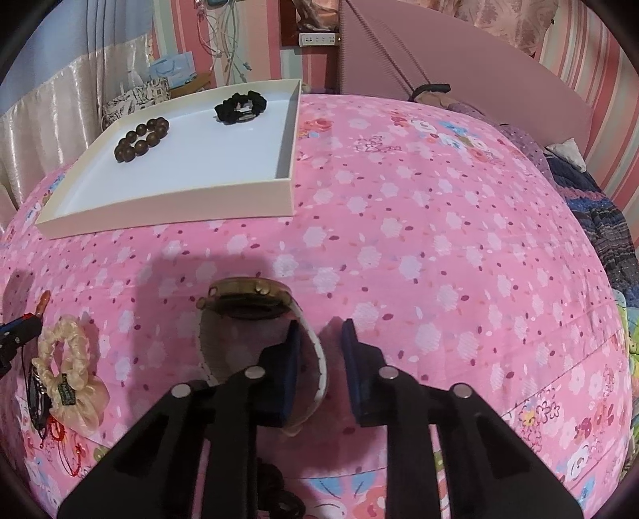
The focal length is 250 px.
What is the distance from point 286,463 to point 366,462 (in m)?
0.039

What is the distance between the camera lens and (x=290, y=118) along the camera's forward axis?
258mm

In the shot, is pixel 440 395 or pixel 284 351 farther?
pixel 284 351

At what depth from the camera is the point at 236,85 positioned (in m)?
0.265

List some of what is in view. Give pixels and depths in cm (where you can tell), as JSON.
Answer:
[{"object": "pink headboard", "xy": [459, 68]}, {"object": "gold-cased watch", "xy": [244, 297], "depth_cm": 10.5}]

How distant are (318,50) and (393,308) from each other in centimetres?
108.4

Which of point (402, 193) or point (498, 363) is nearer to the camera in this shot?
point (498, 363)

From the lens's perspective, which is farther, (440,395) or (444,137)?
(444,137)

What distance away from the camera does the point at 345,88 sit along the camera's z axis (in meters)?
0.778

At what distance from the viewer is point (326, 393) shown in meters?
0.105

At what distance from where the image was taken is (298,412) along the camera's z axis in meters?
0.101

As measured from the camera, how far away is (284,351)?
0.091 m

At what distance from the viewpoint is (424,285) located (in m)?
0.140

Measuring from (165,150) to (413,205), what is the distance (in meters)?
0.282

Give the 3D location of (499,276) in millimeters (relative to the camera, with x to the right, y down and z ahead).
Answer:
(128, 11, 142)

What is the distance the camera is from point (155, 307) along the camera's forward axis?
132 millimetres

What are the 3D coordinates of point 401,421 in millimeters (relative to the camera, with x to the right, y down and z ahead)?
(22, 43, 54)

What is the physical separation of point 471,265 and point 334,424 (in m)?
0.132
